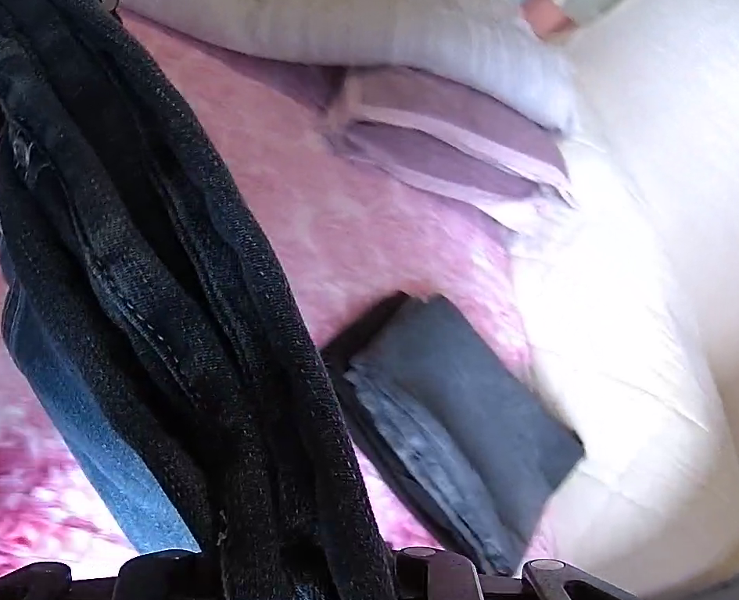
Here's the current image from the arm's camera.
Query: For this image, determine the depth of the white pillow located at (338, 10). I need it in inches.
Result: Roughly 34.5 inches from the viewpoint.
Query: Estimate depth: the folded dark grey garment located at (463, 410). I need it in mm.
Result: 646 millimetres, roughly.
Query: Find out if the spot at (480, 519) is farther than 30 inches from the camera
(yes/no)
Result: no
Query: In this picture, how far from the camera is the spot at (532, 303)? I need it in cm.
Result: Roughly 99.9 centimetres from the viewpoint.
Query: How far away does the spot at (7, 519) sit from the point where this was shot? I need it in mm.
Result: Around 340 millimetres.
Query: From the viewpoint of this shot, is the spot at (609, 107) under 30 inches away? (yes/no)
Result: no
